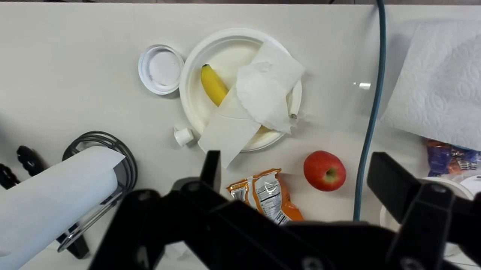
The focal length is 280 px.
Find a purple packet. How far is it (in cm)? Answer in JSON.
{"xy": [437, 157], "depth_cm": 48.0}
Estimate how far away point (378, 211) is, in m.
0.544
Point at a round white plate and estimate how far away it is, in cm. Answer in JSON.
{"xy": [225, 51], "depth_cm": 50.6}
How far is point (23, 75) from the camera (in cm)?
59.2
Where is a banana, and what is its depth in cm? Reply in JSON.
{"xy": [212, 85], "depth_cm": 49.7}
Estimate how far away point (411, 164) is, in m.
0.509
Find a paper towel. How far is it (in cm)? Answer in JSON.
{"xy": [440, 82], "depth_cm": 40.3}
